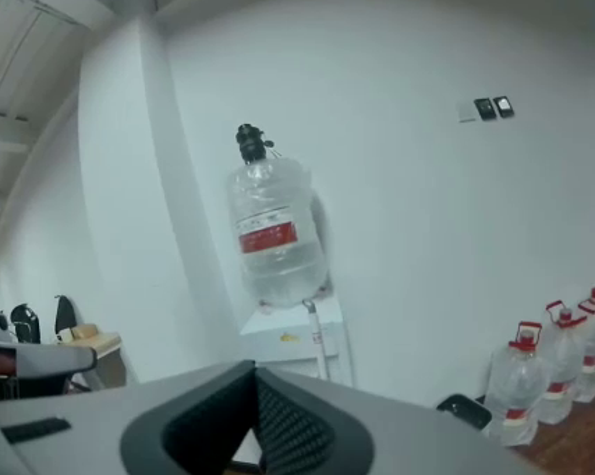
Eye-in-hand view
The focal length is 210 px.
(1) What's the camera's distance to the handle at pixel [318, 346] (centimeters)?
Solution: Estimated at 52.4 cm.
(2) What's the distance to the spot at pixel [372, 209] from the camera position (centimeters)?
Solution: Roughly 79.3 cm.
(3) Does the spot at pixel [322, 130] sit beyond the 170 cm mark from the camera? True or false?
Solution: false
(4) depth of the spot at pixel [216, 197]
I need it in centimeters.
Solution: 86.2 cm.
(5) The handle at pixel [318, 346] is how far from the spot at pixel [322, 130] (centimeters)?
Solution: I get 76.3 cm.
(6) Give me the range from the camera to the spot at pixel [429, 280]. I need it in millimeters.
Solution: 774 mm from the camera.
